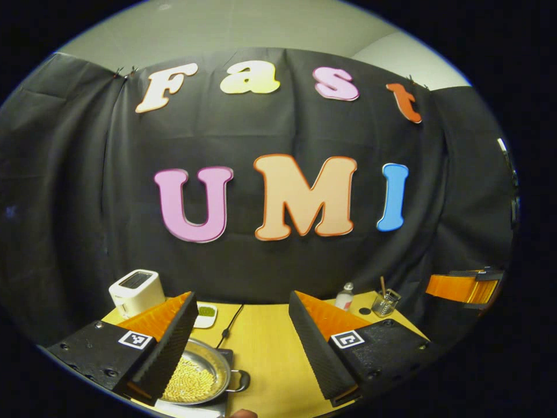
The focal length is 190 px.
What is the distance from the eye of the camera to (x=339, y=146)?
0.59m

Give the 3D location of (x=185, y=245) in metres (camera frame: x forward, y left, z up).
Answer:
(0.577, 0.319, -0.145)

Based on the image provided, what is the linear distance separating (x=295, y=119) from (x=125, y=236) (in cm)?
81.4

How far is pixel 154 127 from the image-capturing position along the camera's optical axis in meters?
0.52

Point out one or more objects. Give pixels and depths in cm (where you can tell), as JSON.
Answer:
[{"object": "black induction cooktop", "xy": [225, 353], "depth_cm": 31.6}, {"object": "white toaster", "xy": [136, 290], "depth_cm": 38.9}, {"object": "power cord", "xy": [227, 330]}, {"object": "steel pot", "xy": [199, 377]}]

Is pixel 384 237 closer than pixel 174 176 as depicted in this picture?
No

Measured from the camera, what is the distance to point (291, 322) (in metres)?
0.55

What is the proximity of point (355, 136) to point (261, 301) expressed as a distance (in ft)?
2.58

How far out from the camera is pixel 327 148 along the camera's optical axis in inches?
22.87

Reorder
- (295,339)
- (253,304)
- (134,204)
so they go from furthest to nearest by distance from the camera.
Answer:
1. (253,304)
2. (134,204)
3. (295,339)

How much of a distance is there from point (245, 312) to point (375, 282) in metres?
0.59

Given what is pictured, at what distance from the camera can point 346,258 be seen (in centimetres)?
65.8

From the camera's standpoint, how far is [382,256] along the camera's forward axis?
0.69 meters

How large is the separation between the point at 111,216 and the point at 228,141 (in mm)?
581

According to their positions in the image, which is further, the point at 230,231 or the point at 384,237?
the point at 384,237

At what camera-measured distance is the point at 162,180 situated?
54.0cm

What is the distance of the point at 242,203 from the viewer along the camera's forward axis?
0.57 m

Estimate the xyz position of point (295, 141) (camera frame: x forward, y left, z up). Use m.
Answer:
(0.566, -0.063, 0.247)
